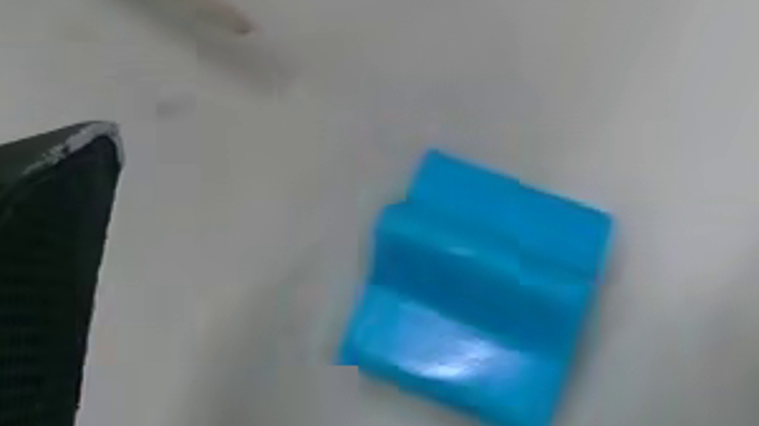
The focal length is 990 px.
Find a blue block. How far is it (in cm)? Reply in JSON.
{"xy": [472, 308], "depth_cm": 13.1}
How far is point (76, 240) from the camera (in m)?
0.091
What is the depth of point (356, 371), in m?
0.145
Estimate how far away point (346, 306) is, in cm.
15.0
